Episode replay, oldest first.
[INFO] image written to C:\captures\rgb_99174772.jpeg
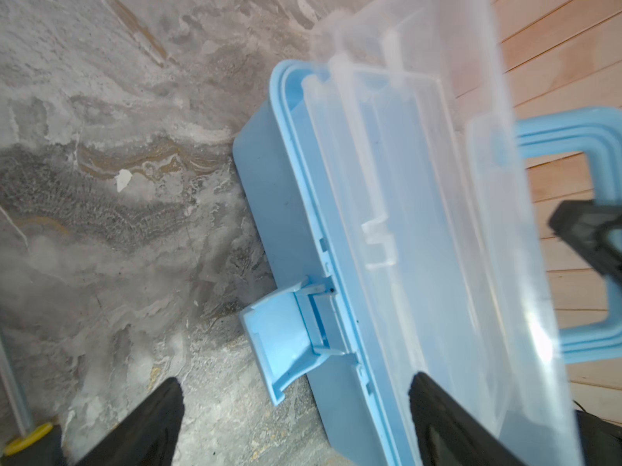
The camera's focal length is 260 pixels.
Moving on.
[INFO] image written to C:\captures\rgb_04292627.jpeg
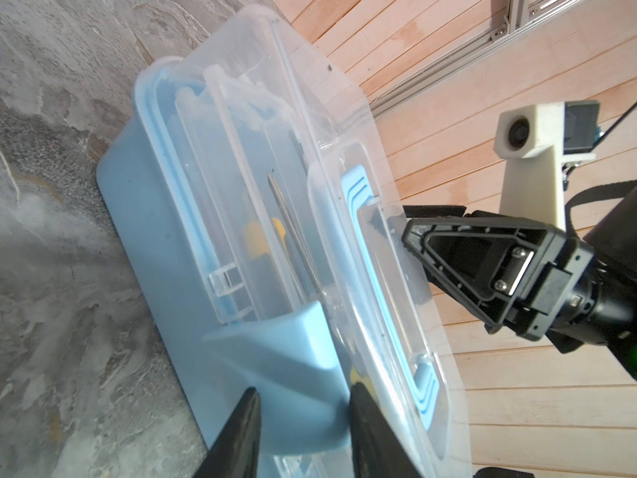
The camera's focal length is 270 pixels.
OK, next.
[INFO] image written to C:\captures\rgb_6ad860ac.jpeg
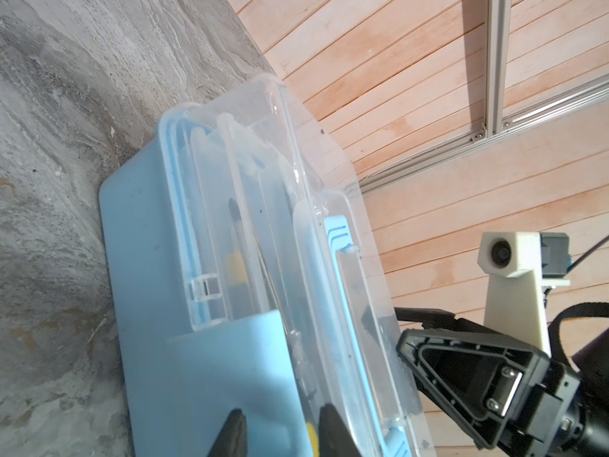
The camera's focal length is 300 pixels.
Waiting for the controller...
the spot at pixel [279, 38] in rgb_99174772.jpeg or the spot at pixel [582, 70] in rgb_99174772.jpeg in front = spot at pixel [279, 38] in rgb_99174772.jpeg
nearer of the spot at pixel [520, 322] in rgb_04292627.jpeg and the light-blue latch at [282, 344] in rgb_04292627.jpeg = light-blue latch at [282, 344] in rgb_04292627.jpeg
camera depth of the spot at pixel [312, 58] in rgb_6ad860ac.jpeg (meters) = 0.617
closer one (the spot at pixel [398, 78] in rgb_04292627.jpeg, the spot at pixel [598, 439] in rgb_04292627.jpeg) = spot at pixel [598, 439] in rgb_04292627.jpeg
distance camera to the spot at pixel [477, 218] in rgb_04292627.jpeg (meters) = 0.181
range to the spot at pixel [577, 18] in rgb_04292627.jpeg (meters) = 0.609
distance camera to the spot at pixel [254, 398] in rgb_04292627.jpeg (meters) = 0.084
